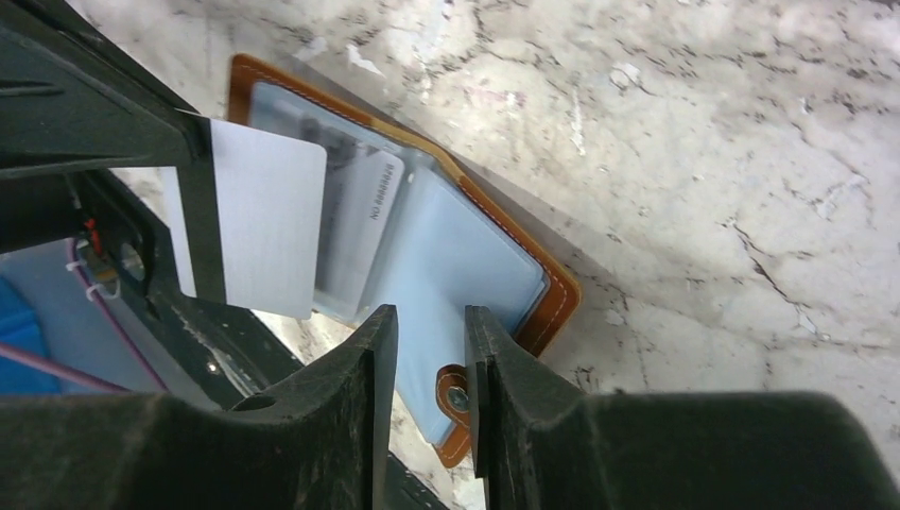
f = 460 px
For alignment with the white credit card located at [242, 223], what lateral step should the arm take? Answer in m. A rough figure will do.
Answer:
left by 0.07 meters
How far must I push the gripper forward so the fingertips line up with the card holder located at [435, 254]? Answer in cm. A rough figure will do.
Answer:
roughly 3 centimeters
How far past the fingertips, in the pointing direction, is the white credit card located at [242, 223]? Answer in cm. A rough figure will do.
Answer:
roughly 3 centimeters
